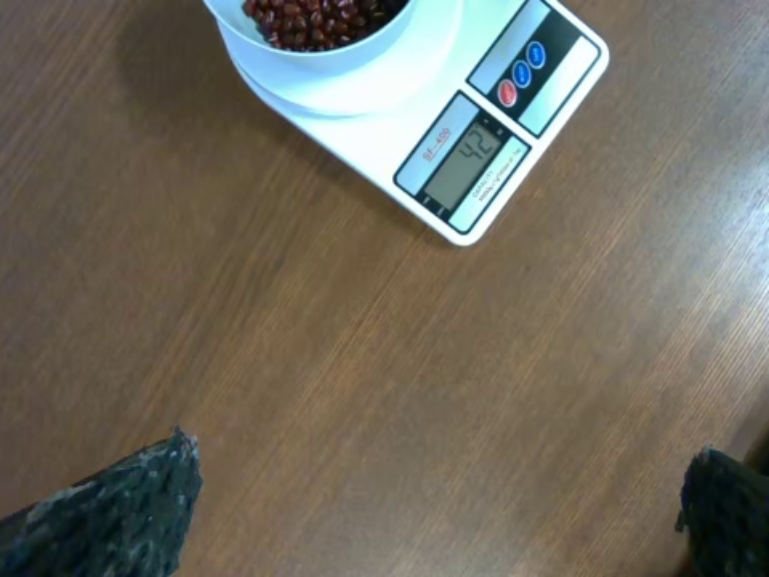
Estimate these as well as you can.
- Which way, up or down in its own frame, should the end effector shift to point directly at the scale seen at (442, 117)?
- up
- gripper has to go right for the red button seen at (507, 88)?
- yes
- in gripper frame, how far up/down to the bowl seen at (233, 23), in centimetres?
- up: 7.8 centimetres
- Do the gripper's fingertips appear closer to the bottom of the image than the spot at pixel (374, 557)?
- no
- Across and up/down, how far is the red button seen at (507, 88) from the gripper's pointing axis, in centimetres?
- right: 3.4 centimetres, up: 4.3 centimetres
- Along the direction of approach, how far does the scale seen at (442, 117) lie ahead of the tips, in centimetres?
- 24.9 centimetres
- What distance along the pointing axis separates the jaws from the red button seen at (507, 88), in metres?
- 0.261 metres
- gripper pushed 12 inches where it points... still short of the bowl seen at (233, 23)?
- no
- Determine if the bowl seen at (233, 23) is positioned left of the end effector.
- yes
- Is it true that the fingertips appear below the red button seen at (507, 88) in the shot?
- yes
